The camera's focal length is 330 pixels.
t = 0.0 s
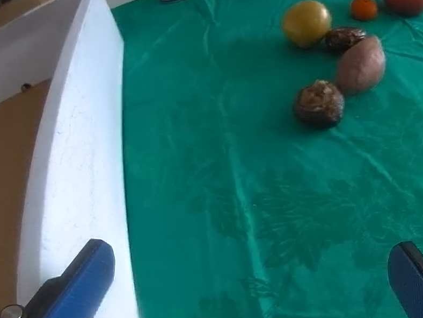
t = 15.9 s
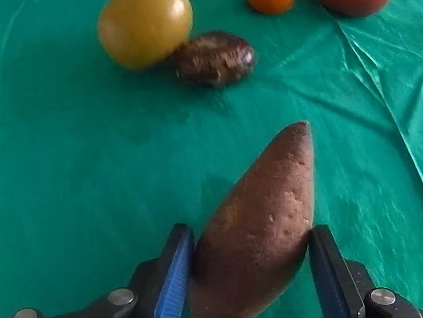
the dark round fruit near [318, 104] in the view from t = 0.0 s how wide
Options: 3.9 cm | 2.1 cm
3.9 cm
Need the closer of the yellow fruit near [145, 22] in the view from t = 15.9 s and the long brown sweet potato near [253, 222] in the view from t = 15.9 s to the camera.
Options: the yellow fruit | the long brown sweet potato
the long brown sweet potato
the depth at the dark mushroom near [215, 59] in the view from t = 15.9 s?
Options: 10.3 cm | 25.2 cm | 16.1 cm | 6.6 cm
16.1 cm
